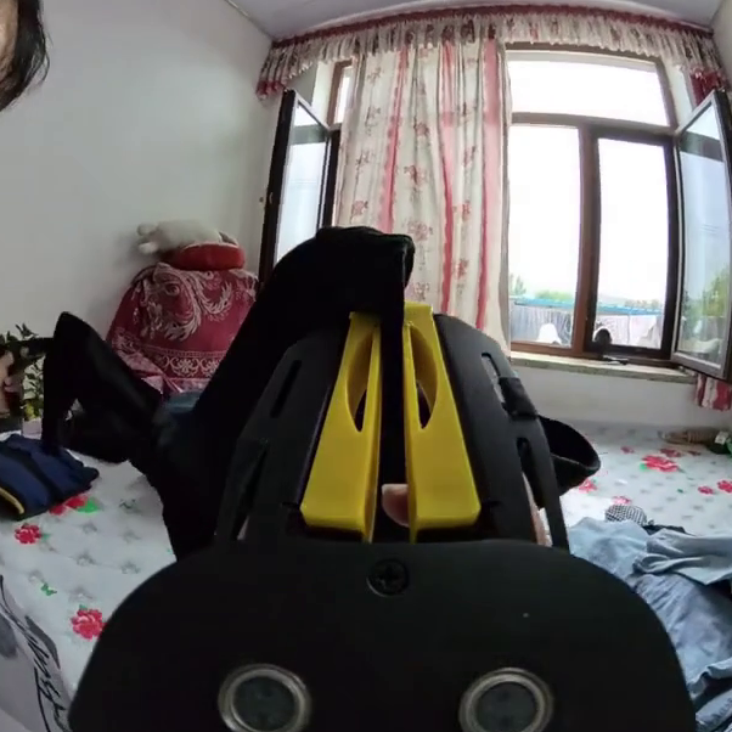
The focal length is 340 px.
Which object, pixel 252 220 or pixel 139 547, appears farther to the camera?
pixel 252 220

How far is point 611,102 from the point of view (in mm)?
1537

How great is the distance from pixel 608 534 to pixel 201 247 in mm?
2139

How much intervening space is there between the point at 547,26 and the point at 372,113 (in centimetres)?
144.3

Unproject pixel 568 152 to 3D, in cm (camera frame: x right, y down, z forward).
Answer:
(139.8, -140.7, 176.7)

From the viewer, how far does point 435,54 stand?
5.507 feet

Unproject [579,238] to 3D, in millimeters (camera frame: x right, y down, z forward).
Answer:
(1405, -787, 1856)

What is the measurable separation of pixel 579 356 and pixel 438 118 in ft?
5.807

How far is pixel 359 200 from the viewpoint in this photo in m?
2.044

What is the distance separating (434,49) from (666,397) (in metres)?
2.747

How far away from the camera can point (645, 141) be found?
1.542m

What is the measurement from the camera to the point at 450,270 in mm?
1922

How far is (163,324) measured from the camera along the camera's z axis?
155.9cm

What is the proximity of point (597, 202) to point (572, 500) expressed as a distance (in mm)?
1861

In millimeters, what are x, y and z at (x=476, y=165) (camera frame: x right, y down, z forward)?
(675, -1197, 1764)

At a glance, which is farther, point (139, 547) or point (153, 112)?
point (153, 112)

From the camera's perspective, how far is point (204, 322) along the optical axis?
1.598 meters

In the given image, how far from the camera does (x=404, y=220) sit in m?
1.970

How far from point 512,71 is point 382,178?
1344 millimetres

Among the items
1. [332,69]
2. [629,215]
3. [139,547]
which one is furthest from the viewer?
[332,69]

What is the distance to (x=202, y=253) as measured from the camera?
169.5 cm

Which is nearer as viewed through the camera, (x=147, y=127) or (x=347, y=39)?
(x=147, y=127)

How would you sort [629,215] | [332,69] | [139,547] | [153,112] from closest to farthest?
[139,547], [153,112], [629,215], [332,69]
